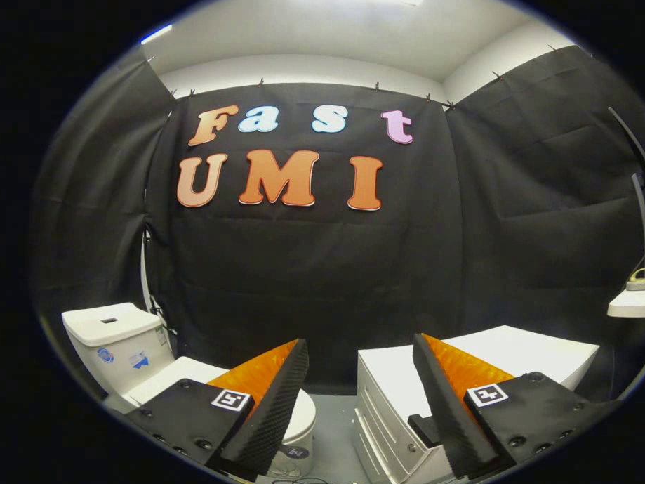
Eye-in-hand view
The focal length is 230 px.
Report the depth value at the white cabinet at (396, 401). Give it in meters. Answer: 0.304 meters
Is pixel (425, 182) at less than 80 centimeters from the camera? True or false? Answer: False
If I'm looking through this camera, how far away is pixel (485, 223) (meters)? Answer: 0.978 meters
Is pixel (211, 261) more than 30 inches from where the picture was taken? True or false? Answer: True
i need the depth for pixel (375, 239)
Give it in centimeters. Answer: 115.4 centimeters
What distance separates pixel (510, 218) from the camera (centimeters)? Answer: 80.4 centimeters
